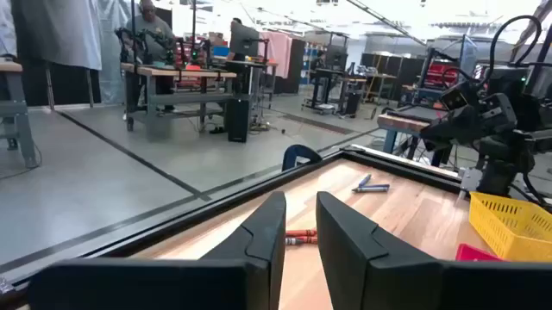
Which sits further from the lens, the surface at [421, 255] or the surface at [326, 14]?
the surface at [326, 14]
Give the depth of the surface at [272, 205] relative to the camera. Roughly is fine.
about 4 inches
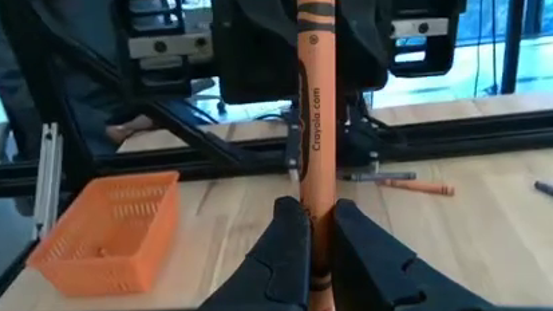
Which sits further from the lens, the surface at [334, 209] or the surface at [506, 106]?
the surface at [506, 106]
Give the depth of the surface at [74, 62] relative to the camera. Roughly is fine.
about 22 inches
